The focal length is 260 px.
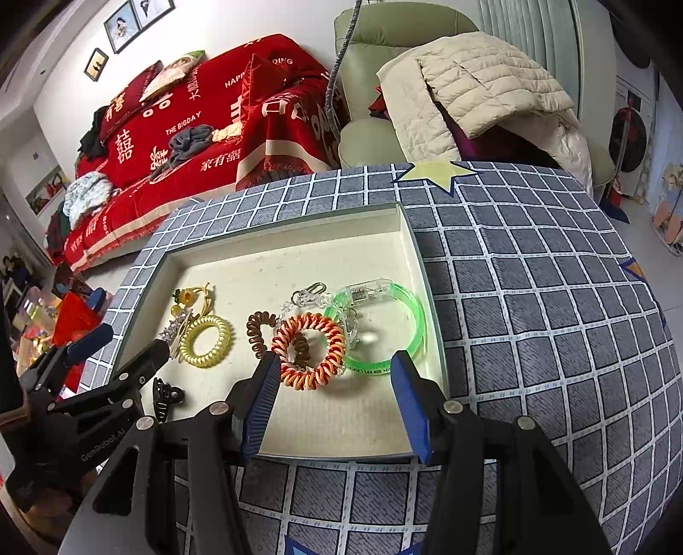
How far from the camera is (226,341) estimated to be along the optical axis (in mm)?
209

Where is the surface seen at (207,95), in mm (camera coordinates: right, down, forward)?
(-740, -1144, 1076)

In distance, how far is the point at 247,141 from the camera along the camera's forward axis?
2.443ft

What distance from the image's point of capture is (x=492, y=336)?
16.9 cm

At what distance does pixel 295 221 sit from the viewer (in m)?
0.25

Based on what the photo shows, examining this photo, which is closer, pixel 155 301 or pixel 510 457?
pixel 510 457

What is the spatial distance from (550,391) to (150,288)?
1.303ft

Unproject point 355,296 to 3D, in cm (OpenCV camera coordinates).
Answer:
(1.6, 0.3, 20.2)

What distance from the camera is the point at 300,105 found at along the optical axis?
0.70 meters

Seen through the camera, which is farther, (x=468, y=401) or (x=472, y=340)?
(x=472, y=340)

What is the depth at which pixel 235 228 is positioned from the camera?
0.34 metres

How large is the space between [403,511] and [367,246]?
0.23 m

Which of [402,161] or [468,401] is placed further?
[402,161]

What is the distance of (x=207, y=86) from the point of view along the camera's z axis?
1.04 metres

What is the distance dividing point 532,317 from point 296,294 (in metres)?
0.20

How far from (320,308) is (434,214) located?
0.537 ft

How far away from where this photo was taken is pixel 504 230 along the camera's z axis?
229 mm

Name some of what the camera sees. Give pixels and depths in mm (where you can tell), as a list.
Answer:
- grey checked tablecloth [533, 299]: 176 mm
- brown coil [258, 331]: 188 mm
- shallow cream tray [298, 256]: 264 mm
- green bangle [384, 328]
- clear chain [309, 297]
- orange-white coil [309, 350]: 192 mm
